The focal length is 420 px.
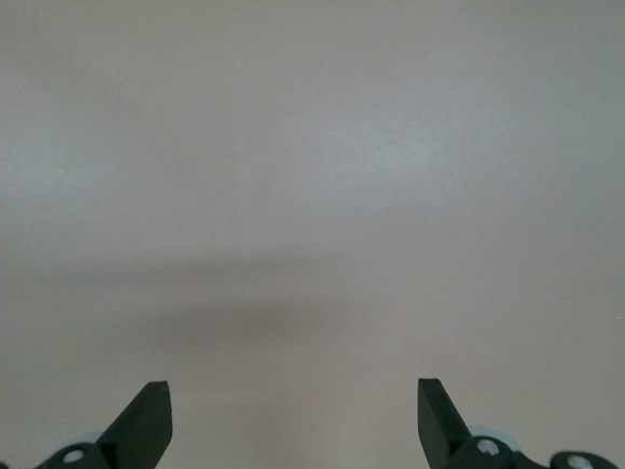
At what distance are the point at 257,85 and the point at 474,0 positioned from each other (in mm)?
332

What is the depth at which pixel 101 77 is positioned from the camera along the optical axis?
0.621m

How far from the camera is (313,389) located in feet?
2.158

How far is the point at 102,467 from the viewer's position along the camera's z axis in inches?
4.02

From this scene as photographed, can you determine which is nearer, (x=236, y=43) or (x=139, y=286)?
(x=236, y=43)

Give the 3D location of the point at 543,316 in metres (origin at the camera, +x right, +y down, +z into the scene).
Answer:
(0.352, 0.126, 0.627)

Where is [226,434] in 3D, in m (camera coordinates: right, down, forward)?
(-0.137, 0.322, 0.674)

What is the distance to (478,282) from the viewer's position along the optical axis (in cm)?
62.7

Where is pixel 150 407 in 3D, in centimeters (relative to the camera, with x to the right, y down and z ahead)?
(-5.2, 5.5, 13.4)

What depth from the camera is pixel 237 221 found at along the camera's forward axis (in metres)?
0.635

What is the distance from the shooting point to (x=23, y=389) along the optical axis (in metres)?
0.682

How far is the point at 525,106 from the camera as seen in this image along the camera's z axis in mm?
596

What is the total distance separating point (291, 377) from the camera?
65.7cm

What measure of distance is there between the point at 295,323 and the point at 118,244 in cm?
29.7

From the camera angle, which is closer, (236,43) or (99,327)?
(236,43)

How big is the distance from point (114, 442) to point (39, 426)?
2.421 ft

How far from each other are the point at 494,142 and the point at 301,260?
1.092ft

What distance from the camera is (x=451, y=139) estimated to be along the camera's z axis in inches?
23.88

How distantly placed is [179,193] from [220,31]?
242 millimetres

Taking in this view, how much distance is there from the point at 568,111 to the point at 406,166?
0.245 metres
